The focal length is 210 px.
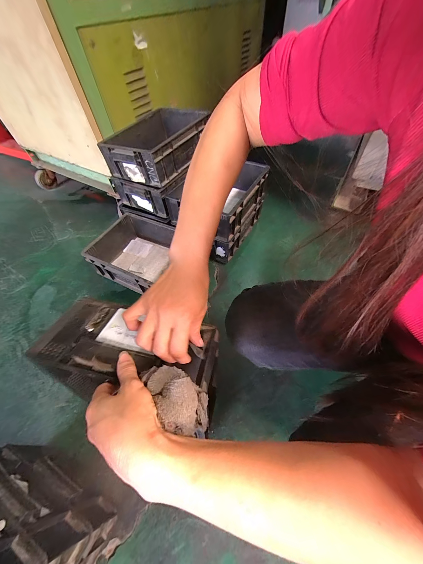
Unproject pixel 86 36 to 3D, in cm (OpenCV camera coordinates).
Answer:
(-33.6, -66.2, 56.7)

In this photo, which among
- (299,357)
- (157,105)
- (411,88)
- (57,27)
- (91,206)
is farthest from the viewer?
(91,206)

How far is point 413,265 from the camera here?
16.8 cm

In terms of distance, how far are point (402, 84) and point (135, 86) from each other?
0.898 metres

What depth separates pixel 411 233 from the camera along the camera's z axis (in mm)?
161

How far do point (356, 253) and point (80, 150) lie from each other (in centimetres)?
95.3

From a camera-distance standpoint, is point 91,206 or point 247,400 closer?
point 247,400

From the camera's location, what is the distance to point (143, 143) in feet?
2.667

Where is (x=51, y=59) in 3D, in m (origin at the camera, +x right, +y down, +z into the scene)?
(-0.423, -0.588, 0.556)

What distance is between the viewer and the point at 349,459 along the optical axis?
162mm

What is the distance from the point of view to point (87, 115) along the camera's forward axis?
0.650 meters

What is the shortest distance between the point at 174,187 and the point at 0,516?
2.599ft

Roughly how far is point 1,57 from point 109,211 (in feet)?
1.790

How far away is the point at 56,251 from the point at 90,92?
0.621 metres

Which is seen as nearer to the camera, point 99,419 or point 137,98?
point 99,419

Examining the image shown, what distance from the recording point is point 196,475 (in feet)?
0.491

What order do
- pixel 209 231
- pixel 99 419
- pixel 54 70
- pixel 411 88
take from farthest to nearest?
pixel 54 70 > pixel 209 231 > pixel 99 419 > pixel 411 88

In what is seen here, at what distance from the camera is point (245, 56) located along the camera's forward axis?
1.183 meters

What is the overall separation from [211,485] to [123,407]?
0.093 meters

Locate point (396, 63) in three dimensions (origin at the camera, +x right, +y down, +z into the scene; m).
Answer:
(0.130, -0.153, 0.147)

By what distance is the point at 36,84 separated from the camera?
661 millimetres

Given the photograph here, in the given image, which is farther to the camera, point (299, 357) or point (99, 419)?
point (299, 357)

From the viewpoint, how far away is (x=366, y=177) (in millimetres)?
700
